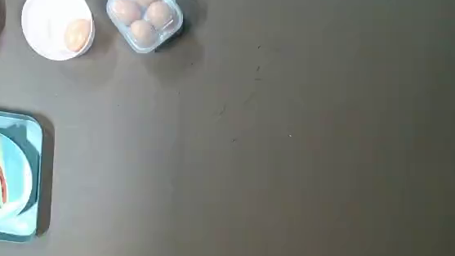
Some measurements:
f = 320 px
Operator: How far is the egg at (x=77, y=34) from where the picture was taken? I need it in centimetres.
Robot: 53.1 cm
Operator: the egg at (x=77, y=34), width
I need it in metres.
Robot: 0.042 m
